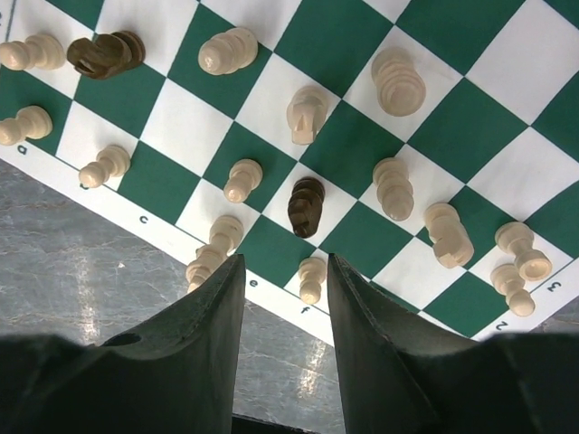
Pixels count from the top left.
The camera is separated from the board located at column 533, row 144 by 175 millimeters.
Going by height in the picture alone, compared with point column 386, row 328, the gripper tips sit higher.
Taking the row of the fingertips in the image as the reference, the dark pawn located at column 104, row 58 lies above it.
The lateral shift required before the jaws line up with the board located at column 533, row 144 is 112 millimeters right.
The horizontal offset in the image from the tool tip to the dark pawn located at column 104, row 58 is 71 millimeters left.
